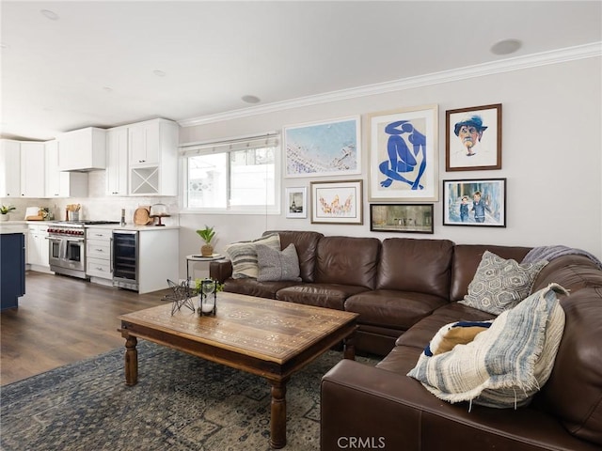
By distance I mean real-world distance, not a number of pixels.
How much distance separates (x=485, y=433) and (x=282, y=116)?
409cm

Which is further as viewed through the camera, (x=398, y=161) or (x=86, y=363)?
(x=398, y=161)

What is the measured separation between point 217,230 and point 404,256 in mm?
2783

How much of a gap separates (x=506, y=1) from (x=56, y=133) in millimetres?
7006

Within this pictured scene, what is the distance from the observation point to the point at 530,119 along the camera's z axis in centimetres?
317

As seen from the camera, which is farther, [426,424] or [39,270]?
[39,270]

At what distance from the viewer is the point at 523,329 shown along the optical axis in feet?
3.42

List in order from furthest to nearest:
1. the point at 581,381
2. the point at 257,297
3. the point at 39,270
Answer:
the point at 39,270, the point at 257,297, the point at 581,381

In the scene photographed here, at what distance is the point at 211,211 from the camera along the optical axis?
204 inches

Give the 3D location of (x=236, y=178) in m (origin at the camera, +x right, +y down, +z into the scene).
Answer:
(-0.90, -0.66, 5.01)

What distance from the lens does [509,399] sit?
3.37 ft

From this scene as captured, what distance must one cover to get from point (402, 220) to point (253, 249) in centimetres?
161

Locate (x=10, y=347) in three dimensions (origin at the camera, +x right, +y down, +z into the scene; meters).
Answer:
(-2.48, 1.04, 3.07)

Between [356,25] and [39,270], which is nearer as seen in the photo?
[356,25]

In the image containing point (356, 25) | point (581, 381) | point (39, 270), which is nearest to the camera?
point (581, 381)

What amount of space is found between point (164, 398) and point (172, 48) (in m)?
2.67

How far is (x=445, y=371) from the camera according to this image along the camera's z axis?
1127mm

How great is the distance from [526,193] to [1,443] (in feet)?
13.2

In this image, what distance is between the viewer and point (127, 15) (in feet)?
8.19

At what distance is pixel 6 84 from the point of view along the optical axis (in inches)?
154

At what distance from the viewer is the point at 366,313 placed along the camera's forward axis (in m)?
2.83

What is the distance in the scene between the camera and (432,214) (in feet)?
11.9

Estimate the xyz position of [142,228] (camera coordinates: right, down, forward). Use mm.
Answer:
(-2210, 46, 5008)
